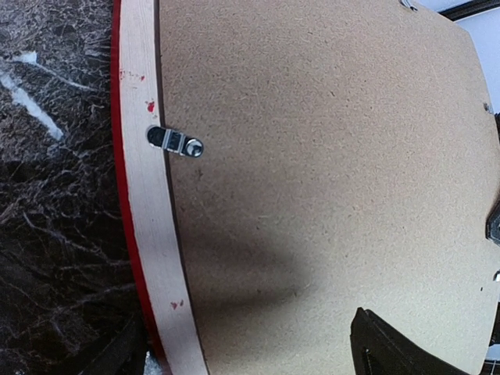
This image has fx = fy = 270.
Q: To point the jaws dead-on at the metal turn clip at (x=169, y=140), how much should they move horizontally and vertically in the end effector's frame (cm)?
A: 3.4 cm left / 6.1 cm up
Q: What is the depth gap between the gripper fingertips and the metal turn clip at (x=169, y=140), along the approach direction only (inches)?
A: 1.8 in
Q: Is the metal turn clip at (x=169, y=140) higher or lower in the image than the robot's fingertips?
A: higher
